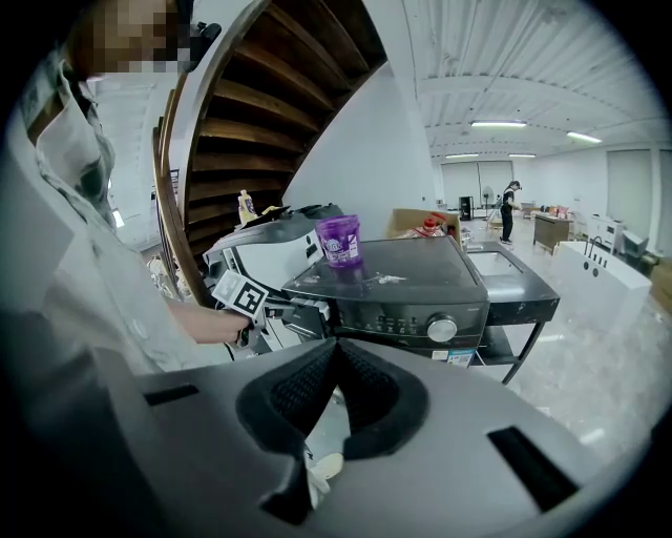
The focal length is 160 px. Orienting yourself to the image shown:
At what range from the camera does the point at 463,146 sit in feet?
10.836

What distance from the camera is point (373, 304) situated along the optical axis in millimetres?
370

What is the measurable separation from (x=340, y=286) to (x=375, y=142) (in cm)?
171.7

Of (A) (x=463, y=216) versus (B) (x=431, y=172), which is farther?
(A) (x=463, y=216)

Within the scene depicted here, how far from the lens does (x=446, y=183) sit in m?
4.456

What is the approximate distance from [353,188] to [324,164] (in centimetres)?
46.3

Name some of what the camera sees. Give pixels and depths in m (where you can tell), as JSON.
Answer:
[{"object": "machine", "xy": [420, 283], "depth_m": 0.385}, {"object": "wooden staircase", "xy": [240, 115]}]

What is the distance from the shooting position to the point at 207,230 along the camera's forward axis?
1.471m

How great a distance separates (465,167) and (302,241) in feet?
20.889

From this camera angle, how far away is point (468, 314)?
0.280 metres

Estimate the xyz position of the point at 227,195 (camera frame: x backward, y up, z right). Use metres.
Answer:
(-1.441, 0.738, -1.186)

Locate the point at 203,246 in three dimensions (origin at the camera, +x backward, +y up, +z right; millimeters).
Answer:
(-1517, 203, -1554)

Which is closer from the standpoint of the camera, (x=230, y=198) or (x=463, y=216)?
(x=230, y=198)

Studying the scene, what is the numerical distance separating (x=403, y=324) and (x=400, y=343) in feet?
0.228

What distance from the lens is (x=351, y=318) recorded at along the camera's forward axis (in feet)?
1.356

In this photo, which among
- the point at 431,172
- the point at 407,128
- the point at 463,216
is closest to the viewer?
the point at 407,128

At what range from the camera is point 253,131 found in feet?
3.437

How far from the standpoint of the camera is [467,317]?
28.3 cm
